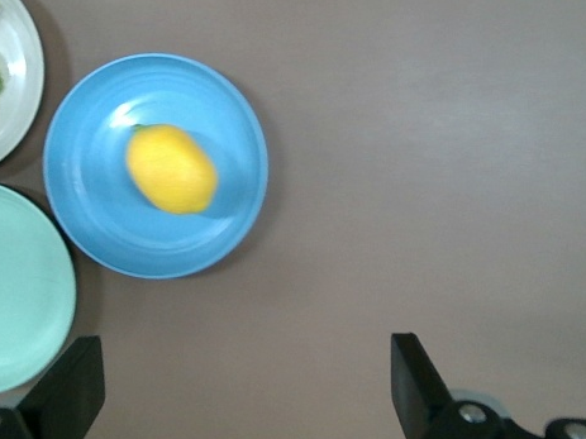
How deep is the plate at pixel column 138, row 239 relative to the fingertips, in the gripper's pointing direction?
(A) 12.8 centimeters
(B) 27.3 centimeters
(B)
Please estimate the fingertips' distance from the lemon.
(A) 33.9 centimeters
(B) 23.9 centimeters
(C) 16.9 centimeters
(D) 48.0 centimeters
(B)
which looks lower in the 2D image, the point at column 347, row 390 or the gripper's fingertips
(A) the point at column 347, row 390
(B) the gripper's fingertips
(A)
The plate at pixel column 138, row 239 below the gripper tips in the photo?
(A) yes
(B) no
(B)
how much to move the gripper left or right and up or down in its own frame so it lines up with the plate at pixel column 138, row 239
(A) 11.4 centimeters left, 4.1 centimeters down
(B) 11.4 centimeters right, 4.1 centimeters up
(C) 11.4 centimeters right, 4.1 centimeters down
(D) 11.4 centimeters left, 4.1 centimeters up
(A)
